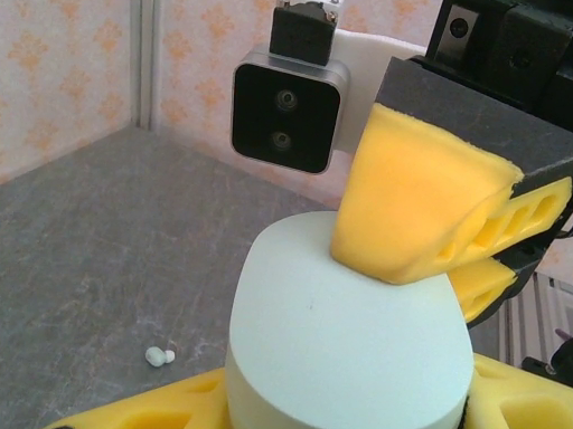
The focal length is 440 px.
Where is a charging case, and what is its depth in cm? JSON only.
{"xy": [349, 366], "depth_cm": 6.5}
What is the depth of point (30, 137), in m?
0.634
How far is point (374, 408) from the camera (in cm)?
6.1
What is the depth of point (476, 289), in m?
0.119
